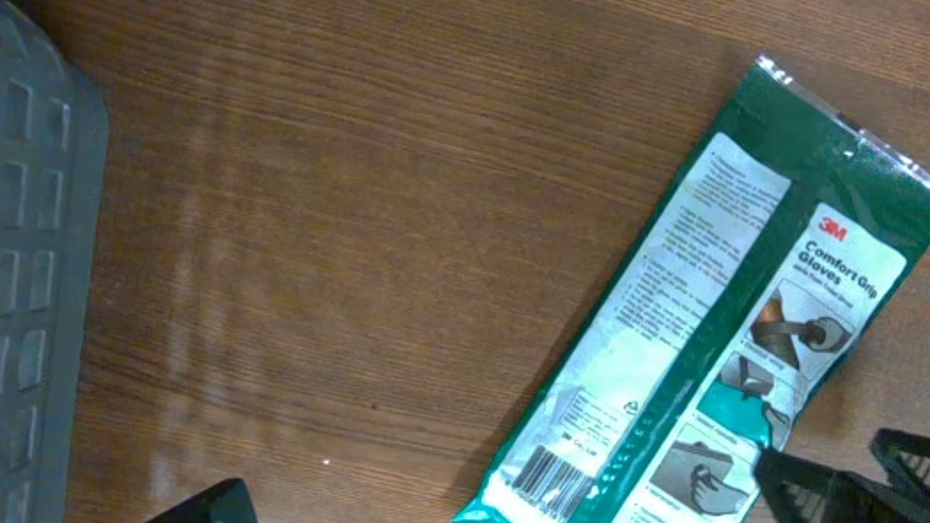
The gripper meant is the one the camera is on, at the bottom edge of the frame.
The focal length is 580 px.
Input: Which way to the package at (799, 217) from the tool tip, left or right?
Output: Right.
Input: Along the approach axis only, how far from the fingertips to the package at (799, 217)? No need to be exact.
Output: 239 millimetres.
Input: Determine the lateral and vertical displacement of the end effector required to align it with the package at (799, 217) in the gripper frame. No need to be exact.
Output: 143 millimetres to the right, then 25 millimetres down.
